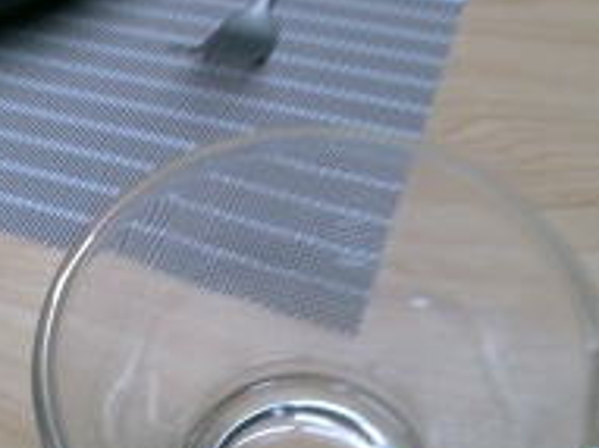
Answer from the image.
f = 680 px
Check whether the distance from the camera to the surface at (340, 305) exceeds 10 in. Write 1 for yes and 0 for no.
0
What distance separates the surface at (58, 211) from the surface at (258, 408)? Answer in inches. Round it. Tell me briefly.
About 4 in apart.
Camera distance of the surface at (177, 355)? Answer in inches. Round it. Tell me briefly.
About 7 in.
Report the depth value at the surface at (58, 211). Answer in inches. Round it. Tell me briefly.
Estimated at 8 in.
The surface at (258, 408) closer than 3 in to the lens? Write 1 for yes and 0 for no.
0
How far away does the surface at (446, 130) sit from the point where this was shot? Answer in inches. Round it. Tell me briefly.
Looks like 9 in.
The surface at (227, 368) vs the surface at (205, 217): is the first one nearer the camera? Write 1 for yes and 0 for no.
1
